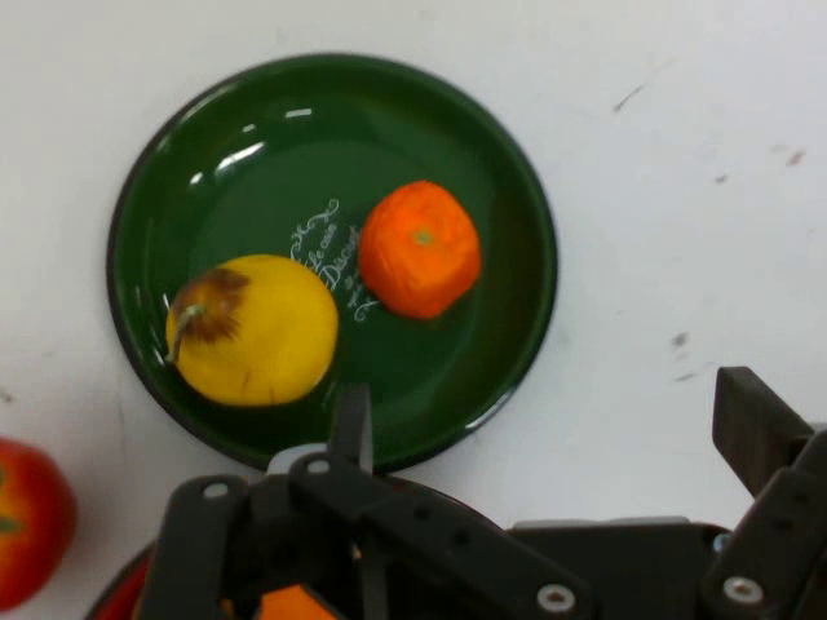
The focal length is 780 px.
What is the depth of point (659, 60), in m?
0.469
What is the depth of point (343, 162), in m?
0.436
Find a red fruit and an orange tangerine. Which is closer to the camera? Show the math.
Red fruit: pixel (27, 523), depth ≈ 32.6 cm
Orange tangerine: pixel (419, 249), depth ≈ 37.2 cm
Comparison: 32.6 < 37.2
Answer: red fruit
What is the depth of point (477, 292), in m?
0.416
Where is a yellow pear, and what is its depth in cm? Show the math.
Pixel: (251, 330)
Edge pixels: (251, 256), (251, 407)
Size in the image = 407 − 256 = 151 px
Real size ≈ 6.9 cm
Depth = focal length × real size / size in the image = 780 × 6.9 / 151 = 35.6 cm
